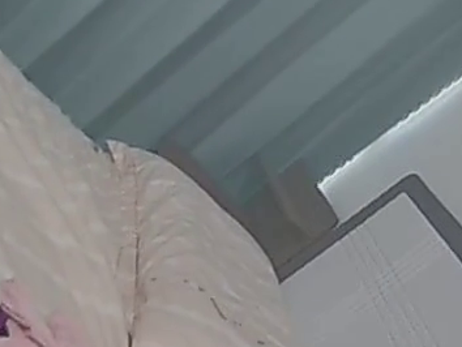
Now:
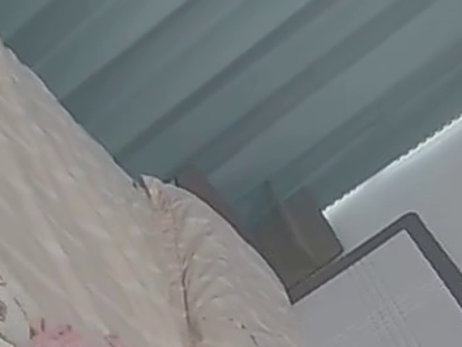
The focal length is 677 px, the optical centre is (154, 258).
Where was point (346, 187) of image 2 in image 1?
[344, 156]
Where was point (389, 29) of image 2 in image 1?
out of view
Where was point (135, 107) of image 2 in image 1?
[106, 75]
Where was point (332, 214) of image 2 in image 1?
[327, 185]
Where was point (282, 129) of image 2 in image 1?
[268, 95]
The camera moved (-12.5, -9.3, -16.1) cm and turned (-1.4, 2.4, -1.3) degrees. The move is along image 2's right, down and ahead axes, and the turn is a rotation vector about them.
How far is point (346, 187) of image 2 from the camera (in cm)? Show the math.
Same point in image 1: (344, 156)
Lens distortion: too large to triangulate
Estimated depth ~ 193.5 cm
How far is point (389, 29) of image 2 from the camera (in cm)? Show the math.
Same point in image 1: out of view, so can't triangulate
Estimated depth ~ 168.7 cm
